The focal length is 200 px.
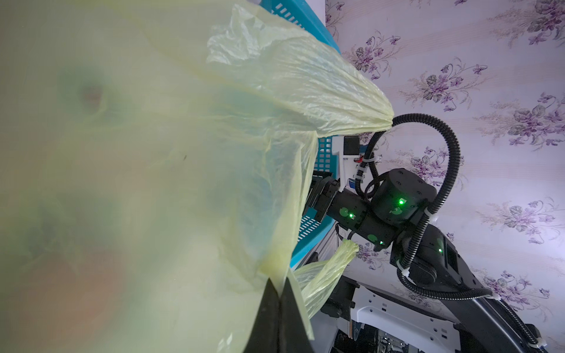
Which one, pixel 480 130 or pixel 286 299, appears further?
pixel 480 130

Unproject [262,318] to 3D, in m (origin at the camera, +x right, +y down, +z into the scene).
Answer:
(-0.006, 0.047, 0.069)

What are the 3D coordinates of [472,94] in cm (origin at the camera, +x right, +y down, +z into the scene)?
(50.6, -19.6, 51.7)

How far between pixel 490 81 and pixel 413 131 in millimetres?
187

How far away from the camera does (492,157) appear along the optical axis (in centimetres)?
53.0

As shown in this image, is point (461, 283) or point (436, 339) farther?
point (436, 339)

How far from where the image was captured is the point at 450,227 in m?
0.62

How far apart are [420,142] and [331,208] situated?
18.74 inches

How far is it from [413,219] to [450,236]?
544mm

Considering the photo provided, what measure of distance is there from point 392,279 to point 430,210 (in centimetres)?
67.8

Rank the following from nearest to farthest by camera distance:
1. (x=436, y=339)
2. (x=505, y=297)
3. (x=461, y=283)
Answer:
1. (x=461, y=283)
2. (x=436, y=339)
3. (x=505, y=297)

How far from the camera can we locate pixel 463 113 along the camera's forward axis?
21.15 inches

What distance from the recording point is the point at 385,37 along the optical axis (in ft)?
1.91

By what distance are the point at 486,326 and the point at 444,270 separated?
11.3 centimetres

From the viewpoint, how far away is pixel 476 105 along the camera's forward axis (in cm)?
52.0

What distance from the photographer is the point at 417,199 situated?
0.811ft

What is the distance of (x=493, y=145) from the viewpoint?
52.2 cm

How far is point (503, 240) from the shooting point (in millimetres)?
561

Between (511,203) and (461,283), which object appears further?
(511,203)

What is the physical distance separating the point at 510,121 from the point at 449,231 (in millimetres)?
327

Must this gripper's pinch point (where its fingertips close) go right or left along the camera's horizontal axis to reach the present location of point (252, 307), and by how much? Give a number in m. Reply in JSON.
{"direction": "left", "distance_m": 0.027}

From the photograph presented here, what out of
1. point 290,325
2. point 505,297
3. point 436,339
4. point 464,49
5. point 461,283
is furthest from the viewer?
point 505,297

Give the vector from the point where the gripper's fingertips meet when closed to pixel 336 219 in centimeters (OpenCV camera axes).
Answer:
(9.4, 2.0, 23.1)

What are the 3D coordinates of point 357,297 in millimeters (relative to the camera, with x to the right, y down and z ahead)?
(186, 278, 474)

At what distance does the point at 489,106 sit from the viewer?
1.662ft

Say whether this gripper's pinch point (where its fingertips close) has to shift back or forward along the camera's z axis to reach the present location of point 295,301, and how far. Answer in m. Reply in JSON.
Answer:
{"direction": "back", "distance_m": 0.018}

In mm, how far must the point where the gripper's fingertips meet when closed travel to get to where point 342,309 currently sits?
484
